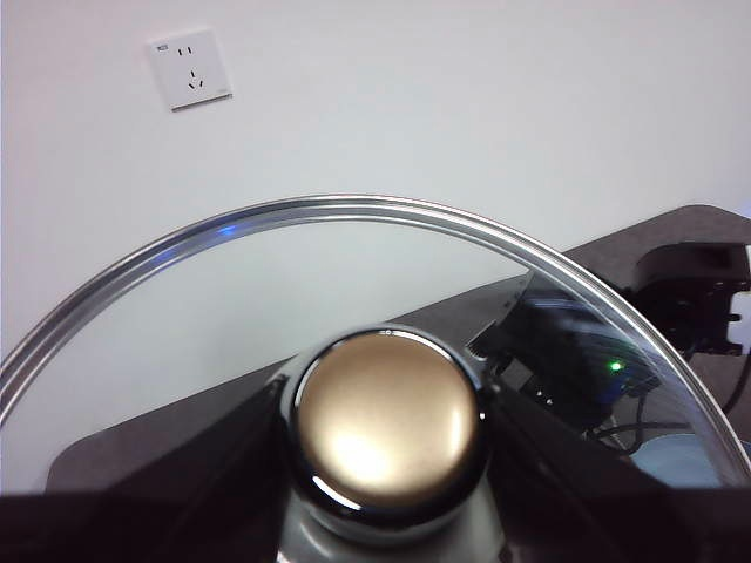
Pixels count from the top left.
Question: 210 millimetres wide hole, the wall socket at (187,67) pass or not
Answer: yes

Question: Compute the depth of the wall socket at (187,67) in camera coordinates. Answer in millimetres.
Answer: ~714 millimetres

